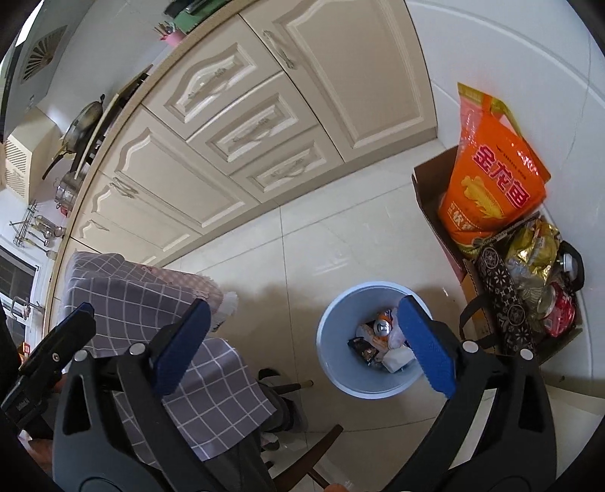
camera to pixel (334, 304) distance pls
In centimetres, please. 49.5
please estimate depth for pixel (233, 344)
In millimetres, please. 893
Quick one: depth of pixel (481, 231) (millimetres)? 471
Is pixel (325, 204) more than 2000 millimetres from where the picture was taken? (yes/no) No
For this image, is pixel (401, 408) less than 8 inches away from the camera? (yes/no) No
